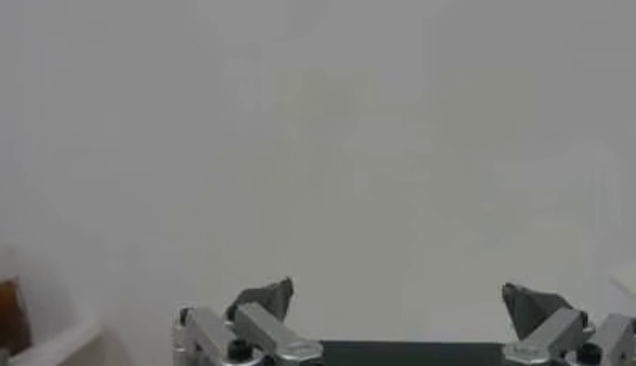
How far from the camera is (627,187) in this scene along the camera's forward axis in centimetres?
59.4

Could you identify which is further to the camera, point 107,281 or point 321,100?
point 107,281

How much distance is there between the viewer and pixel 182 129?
2.189ft

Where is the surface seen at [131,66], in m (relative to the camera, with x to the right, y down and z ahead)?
(-0.225, -0.142, 0.667)

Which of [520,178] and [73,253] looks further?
[73,253]

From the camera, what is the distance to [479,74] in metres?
0.605

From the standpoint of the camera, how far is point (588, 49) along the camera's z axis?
58.1 centimetres

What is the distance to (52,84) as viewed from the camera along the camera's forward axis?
0.685 m

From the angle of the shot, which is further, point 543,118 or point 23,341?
point 23,341

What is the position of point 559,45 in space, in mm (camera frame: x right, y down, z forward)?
(283, -160, 586)

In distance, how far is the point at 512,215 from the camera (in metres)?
0.619

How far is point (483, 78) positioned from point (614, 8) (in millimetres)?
171

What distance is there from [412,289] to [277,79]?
0.995 feet

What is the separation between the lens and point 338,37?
62.5 centimetres

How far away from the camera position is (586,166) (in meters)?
0.598

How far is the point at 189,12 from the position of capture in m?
0.649

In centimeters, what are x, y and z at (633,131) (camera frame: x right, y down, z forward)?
(37.3, -6.0, 58.4)

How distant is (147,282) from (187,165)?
0.159 metres

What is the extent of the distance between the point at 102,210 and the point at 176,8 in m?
0.265

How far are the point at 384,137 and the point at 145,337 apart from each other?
39.6cm

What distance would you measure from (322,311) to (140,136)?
1.022 feet
